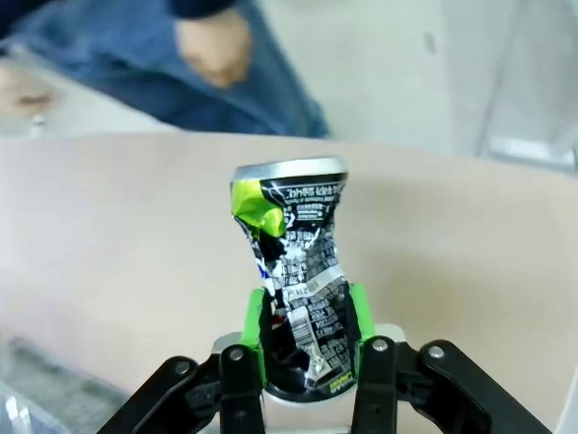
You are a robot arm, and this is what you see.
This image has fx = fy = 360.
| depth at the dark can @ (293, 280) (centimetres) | 14 |
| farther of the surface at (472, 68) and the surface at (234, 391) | surface at (472, 68) |
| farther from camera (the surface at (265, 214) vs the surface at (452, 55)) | surface at (452, 55) |
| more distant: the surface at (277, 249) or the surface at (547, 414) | surface at (547, 414) |
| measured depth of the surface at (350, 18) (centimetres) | 116 |
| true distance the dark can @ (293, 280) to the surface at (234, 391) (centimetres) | 6 |
